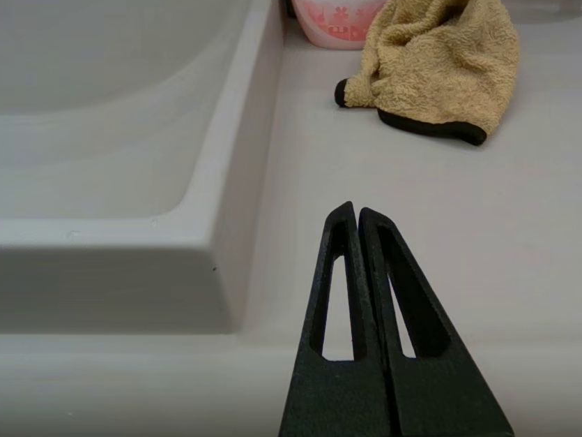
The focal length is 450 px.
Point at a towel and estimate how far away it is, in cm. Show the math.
Position in the image: (440, 58)
Endpoints: (369, 28), (514, 84)
Size in the image = sqrt((514 - 369)^2 + (84 - 28)^2) = 155 px
True size ≈ 12.2 cm
Distance from the camera = focal length * true size / size in the image = 450 * 12.2 / 155 = 35.4 cm
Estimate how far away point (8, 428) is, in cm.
17.9
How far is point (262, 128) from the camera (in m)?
0.288
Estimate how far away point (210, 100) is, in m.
0.371
